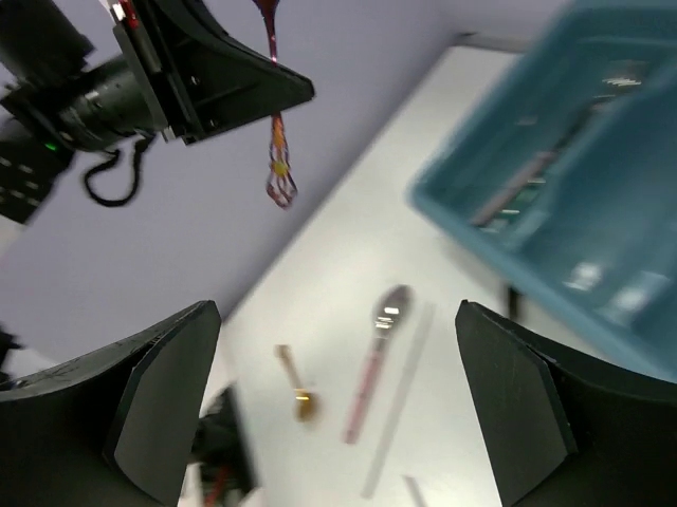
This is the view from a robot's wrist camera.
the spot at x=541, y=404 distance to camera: 3 inches
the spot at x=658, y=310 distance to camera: 12 inches
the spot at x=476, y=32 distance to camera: 28 inches
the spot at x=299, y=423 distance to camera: 23 inches
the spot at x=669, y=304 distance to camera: 12 inches
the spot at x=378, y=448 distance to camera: 19 inches
